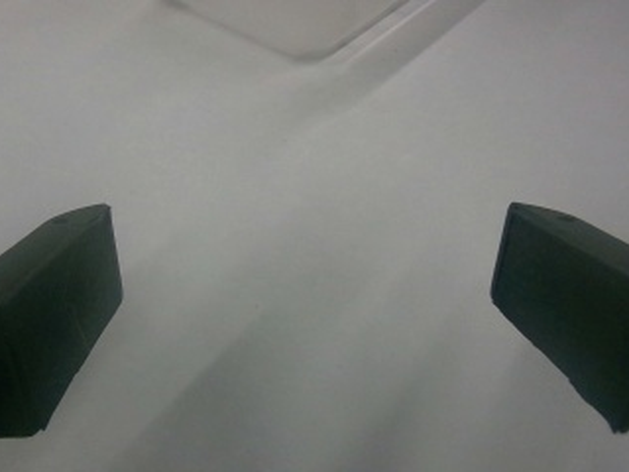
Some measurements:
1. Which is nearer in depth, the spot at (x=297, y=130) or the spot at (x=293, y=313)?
spot at (x=293, y=313)
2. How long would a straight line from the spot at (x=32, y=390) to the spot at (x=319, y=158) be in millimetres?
135
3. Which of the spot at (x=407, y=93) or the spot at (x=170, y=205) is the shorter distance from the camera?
spot at (x=170, y=205)
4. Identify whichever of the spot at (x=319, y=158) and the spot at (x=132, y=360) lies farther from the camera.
spot at (x=319, y=158)
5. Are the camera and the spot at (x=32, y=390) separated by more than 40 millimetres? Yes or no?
yes
